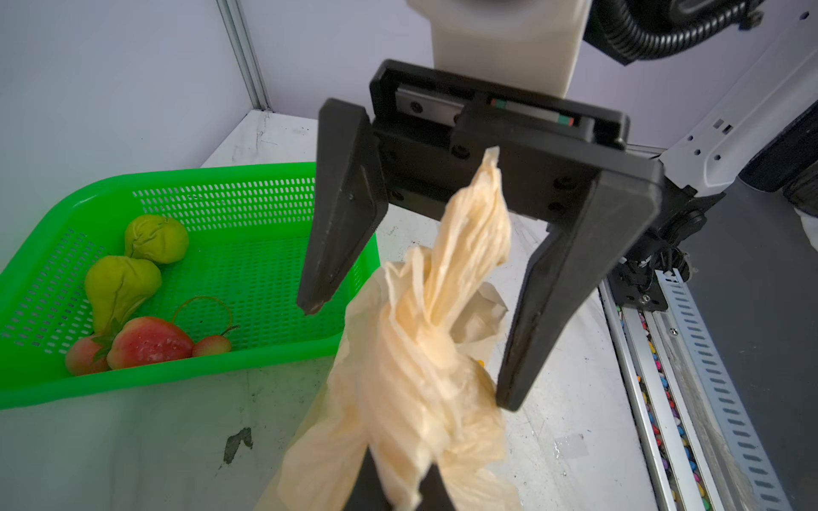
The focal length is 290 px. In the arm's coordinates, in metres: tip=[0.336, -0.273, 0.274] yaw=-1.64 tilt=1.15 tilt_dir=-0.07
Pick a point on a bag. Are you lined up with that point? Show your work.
Bag: at (404, 400)
Going straight down, the gripper lands at: (396, 475)
Gap right in the image ≈ 0.001 m
Gap up in the image ≈ -0.003 m
Image right, in the arm's axes = (cos(yaw), sin(yaw)) = (cos(-1.64), sin(-1.64)) = (-0.069, -0.998)
Image up, in the arm's axes = (-sin(yaw), cos(yaw)) = (0.998, -0.069)
Move = gap right × image right + gap up × image up = 0.001 × (-0.069, -0.998) + (-0.003) × (0.998, -0.069) = (-0.003, -0.001) m
Target = tip + move = (0.336, -0.273) + (-0.003, -0.001) = (0.333, -0.274) m
Length of the move = √((-0.003)² + (-0.001)²) = 0.003 m
Lined up (within 0.02 m)? 0.003 < 0.02, so yes
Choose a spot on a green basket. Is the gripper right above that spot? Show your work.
Green basket: at (243, 210)
Going straight down, the gripper lands at: (396, 475)
Gap right in the image ≈ -0.229 m
Gap up in the image ≈ 0.298 m
Image right, in the arm's axes = (cos(yaw), sin(yaw)) = (cos(-1.64), sin(-1.64)) = (-0.069, -0.998)
Image up, in the arm's axes = (-sin(yaw), cos(yaw)) = (0.998, -0.069)
Move = gap right × image right + gap up × image up = -0.229 × (-0.069, -0.998) + 0.298 × (0.998, -0.069) = (0.313, 0.208) m
Target = tip + move = (0.336, -0.273) + (0.313, 0.208) = (0.649, -0.065) m
Length of the move = √(0.313² + 0.208²) = 0.376 m
Lined up (within 0.02 m)? 0.376 ≥ 0.02, so no
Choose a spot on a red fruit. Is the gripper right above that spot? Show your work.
Red fruit: at (151, 341)
Going straight down, the gripper lands at: (396, 475)
Gap right in the image ≈ -0.262 m
Gap up in the image ≈ 0.106 m
Image right, in the arm's axes = (cos(yaw), sin(yaw)) = (cos(-1.64), sin(-1.64)) = (-0.069, -0.998)
Image up, in the arm's axes = (-sin(yaw), cos(yaw)) = (0.998, -0.069)
Move = gap right × image right + gap up × image up = -0.262 × (-0.069, -0.998) + 0.106 × (0.998, -0.069) = (0.124, 0.254) m
Target = tip + move = (0.336, -0.273) + (0.124, 0.254) = (0.460, -0.019) m
Length of the move = √(0.124² + 0.254²) = 0.283 m
Lined up (within 0.02 m)? 0.283 ≥ 0.02, so no
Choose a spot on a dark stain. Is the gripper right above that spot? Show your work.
Dark stain: at (243, 437)
Going straight down, the gripper lands at: (396, 475)
Gap right in the image ≈ -0.163 m
Gap up in the image ≈ 0.031 m
Image right, in the arm's axes = (cos(yaw), sin(yaw)) = (cos(-1.64), sin(-1.64)) = (-0.069, -0.998)
Image up, in the arm's axes = (-sin(yaw), cos(yaw)) = (0.998, -0.069)
Move = gap right × image right + gap up × image up = -0.163 × (-0.069, -0.998) + 0.031 × (0.998, -0.069) = (0.042, 0.161) m
Target = tip + move = (0.336, -0.273) + (0.042, 0.161) = (0.378, -0.112) m
Length of the move = √(0.042² + 0.161²) = 0.166 m
Lined up (within 0.02 m)? 0.166 ≥ 0.02, so no
